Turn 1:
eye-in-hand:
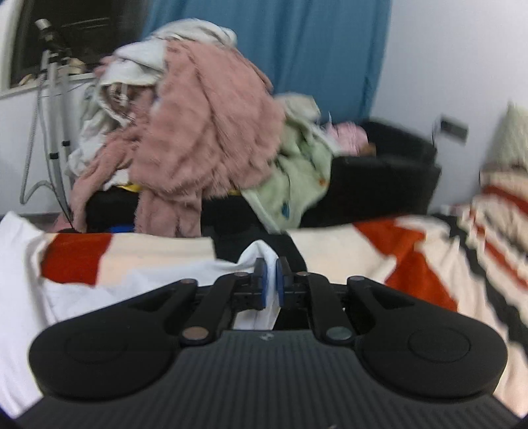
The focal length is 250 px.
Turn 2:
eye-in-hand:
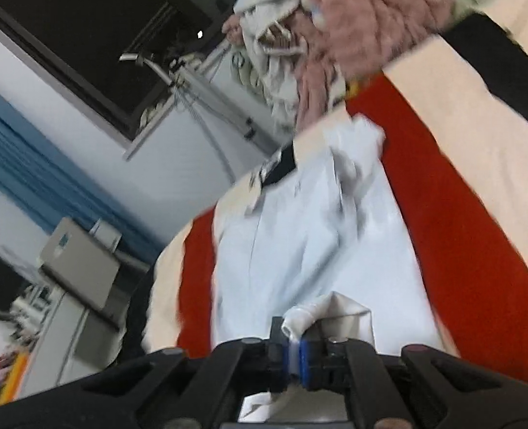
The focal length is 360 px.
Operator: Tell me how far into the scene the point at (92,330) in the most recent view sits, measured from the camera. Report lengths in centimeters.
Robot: 144.6 cm
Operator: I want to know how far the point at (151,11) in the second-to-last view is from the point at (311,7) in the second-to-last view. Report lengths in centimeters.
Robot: 88.7 cm
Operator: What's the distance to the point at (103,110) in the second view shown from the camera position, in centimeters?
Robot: 182.0 cm
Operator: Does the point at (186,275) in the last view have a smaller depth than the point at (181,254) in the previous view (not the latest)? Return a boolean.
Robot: false
